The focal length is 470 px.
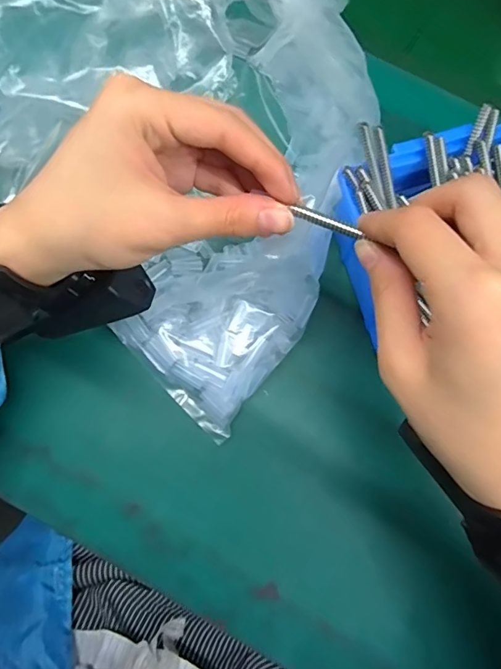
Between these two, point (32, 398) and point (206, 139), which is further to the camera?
point (32, 398)

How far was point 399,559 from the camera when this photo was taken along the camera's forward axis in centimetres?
27.7

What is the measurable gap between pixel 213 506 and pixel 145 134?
216 millimetres

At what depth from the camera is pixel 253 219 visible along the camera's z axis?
203 mm

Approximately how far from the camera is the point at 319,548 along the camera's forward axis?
28.6 centimetres

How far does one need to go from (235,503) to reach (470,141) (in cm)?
25.5

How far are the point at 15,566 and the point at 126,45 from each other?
0.433m

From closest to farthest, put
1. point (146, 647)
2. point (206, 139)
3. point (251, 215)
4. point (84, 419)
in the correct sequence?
point (206, 139), point (251, 215), point (84, 419), point (146, 647)

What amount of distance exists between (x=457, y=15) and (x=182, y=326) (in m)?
0.357

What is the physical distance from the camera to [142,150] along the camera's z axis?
0.597 feet

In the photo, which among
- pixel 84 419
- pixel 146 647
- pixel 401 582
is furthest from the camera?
pixel 146 647

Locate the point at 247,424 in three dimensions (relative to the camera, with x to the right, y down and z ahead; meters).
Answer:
(-0.002, 0.058, 0.304)

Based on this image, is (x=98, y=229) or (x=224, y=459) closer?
(x=98, y=229)

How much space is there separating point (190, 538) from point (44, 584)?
20.2 cm

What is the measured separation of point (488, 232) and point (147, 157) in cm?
12.9

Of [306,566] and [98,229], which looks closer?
[98,229]

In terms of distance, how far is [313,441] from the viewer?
11.71 inches

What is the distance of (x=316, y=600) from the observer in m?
0.282

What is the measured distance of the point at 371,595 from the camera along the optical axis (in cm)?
27.9

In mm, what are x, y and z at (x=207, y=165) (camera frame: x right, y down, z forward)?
(-20, -80, 221)

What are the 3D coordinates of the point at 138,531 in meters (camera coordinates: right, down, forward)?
(-0.067, 0.119, 0.289)

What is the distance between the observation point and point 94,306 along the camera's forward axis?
253 millimetres

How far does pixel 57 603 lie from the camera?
15.65 inches
